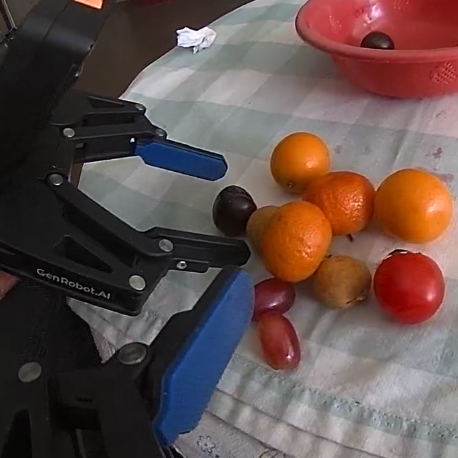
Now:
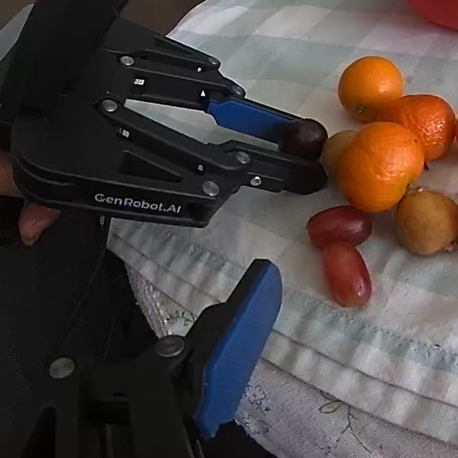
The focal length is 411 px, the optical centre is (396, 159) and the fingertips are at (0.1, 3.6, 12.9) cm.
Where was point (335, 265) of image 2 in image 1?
[268, 331]
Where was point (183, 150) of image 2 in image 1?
[116, 234]
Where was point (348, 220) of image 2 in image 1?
[273, 292]
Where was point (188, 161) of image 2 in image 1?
[119, 247]
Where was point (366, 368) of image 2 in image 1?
[297, 422]
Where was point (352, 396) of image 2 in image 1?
[286, 445]
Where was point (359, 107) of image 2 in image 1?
[288, 182]
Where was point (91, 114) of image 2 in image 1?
[41, 189]
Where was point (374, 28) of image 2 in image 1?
[309, 94]
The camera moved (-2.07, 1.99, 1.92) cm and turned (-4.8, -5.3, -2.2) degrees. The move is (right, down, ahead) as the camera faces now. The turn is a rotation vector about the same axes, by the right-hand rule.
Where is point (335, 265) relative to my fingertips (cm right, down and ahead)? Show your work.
Same point in image 1: (268, 331)
Lens distortion: too large to triangulate
Depth ≈ 15.6 cm
Right of the camera ≈ -2.4 cm
Down from the camera ≈ 4.2 cm
From the fingertips = (right, down, depth) − fingertips = (-2.4, 4.2, 15.6) − (0.1, 3.6, 12.9) = (-2.5, 0.6, 2.7) cm
Is that point where the fingertips would close? no
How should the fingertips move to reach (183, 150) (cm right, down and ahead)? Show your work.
Same point in image 1: (116, 234)
Lens distortion: too large to triangulate
Depth ≈ 14.3 cm
Right of the camera ≈ -8.2 cm
Down from the camera ≈ -0.3 cm
From the fingertips = (right, down, depth) − fingertips = (-8.2, -0.3, 14.3) − (0.1, 3.6, 12.9) = (-8.3, -3.9, 1.4) cm
Is that point where the fingertips would close? no
